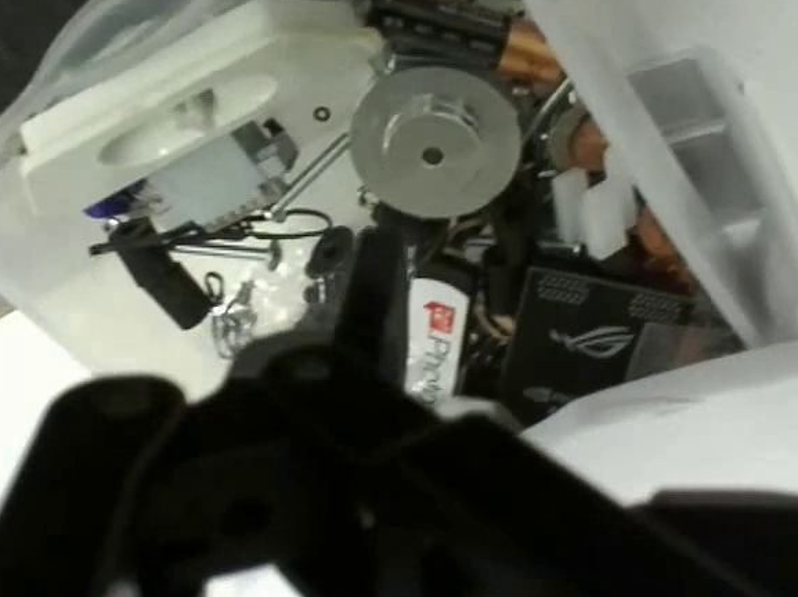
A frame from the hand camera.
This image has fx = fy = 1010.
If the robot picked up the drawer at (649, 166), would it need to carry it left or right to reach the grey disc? Left.
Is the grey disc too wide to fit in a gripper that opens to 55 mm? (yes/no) No.
